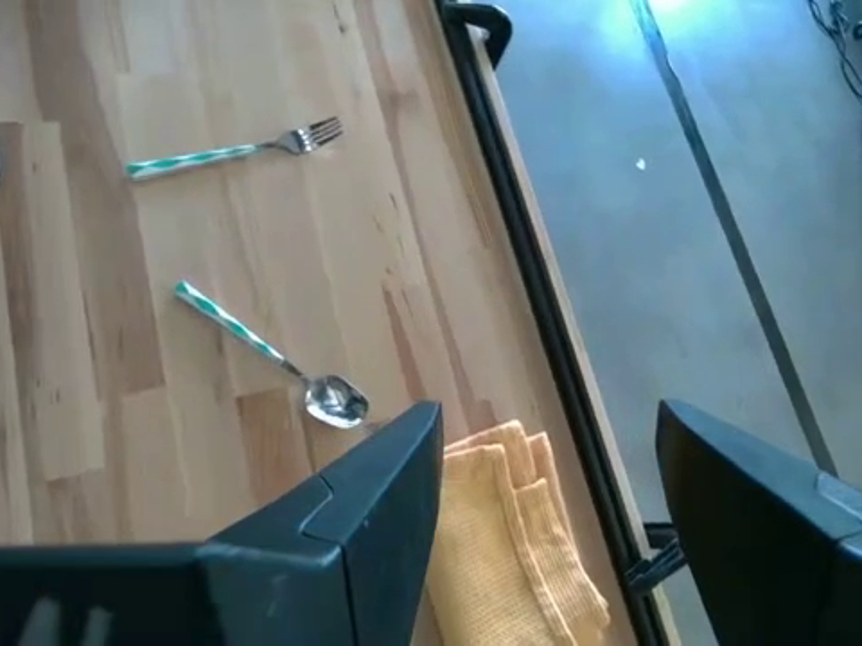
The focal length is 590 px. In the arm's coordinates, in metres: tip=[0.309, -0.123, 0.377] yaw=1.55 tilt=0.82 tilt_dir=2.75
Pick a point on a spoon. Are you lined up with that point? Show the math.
Spoon: pixel (268, 350)
Where the gripper would land if it went straight down: (330, 525)
Offset right in the picture ≈ -0.064 m
Offset up in the picture ≈ 0.130 m
Picture right, in the arm's axes = (cos(yaw), sin(yaw)) = (cos(1.55), sin(1.55)) = (0.021, 1.000)
Picture up, in the arm's axes = (-sin(yaw), cos(yaw)) = (-1.000, 0.021)
Move = offset right × picture right + offset up × picture up = -0.064 × (0.021, 1.000) + 0.130 × (-1.000, 0.021) = (-0.131, -0.061) m
Goal = tip + move = (0.309, -0.123) + (-0.131, -0.061) = (0.178, -0.184) m
Length of the move = √((-0.131)² + (-0.061)²) = 0.145 m
Lined up (within 0.02 m)? 0.145 ≥ 0.02, so no
